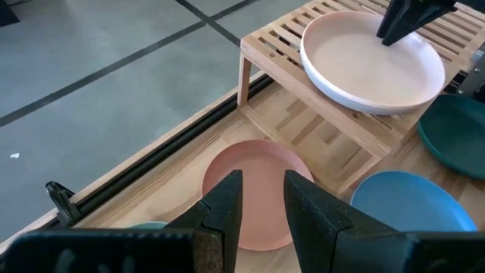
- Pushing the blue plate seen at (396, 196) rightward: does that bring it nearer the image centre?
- no
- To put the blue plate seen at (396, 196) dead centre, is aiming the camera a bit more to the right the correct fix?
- yes
